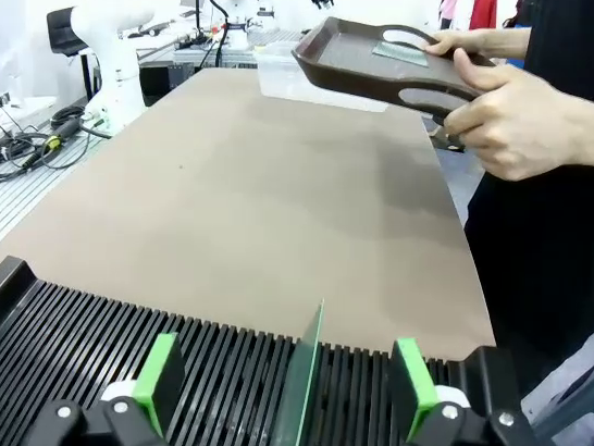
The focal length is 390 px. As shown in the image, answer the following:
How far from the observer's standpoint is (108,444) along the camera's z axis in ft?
0.29

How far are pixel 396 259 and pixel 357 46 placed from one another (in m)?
0.33

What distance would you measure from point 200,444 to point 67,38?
3.25 metres

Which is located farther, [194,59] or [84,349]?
[194,59]

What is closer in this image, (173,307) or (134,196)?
(173,307)

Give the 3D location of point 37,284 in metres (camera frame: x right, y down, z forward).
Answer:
(-0.261, 0.060, 0.329)

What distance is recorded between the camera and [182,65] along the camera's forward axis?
197.9cm

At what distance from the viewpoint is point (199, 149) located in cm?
62.9

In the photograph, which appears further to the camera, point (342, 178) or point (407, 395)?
point (342, 178)

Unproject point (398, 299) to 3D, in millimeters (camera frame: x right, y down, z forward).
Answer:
(103, 76, 379)

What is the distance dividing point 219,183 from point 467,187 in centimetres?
220.2

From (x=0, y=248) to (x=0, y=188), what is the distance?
534 mm

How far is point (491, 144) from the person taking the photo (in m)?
0.28

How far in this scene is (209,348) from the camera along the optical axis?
11.73 inches

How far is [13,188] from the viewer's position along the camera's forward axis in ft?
2.54

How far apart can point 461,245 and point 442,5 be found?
2.61 m

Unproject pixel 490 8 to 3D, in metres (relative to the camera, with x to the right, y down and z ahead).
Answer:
(1.286, -1.427, 2.086)

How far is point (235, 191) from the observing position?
0.52 m

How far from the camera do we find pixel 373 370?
29.0cm

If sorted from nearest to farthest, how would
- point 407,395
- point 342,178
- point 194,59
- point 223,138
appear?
point 407,395, point 342,178, point 223,138, point 194,59

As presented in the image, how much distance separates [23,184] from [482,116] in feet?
3.16

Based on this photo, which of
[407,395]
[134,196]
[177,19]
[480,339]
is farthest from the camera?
[177,19]

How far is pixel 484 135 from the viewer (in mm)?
284
